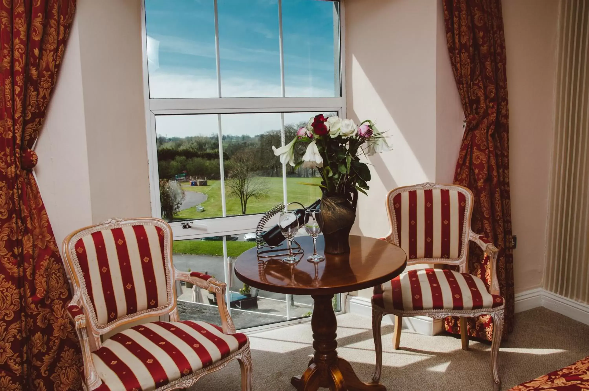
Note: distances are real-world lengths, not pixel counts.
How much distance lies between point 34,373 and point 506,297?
2794mm

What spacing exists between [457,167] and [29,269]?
2.50m

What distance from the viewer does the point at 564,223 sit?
3068 mm

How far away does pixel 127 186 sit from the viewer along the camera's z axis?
2438mm

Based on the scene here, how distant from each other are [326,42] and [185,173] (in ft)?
4.64

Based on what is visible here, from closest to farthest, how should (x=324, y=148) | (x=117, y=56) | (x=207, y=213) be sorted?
(x=324, y=148), (x=117, y=56), (x=207, y=213)

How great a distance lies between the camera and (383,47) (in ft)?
9.50

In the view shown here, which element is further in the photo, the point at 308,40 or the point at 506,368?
the point at 308,40

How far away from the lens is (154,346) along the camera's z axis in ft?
5.59

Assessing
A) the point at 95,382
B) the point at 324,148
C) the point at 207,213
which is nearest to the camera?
the point at 95,382

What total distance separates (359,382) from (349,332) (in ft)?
2.57

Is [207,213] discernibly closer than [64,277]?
No

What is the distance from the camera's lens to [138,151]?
2.54 metres

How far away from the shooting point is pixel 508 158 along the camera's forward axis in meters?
2.85

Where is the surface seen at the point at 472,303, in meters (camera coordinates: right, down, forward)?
(0.91, 0.55, 2.12)

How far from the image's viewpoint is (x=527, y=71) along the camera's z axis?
2.97 meters

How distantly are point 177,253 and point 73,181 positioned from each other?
880 millimetres

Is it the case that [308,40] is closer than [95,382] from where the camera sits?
No

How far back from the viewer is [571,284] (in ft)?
9.98

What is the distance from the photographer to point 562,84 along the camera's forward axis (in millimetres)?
3010

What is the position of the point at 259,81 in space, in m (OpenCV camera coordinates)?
(-0.24, -0.78, 2.87)

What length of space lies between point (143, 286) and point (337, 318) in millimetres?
1627

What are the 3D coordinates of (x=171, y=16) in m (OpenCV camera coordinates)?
(-0.77, -1.12, 2.61)
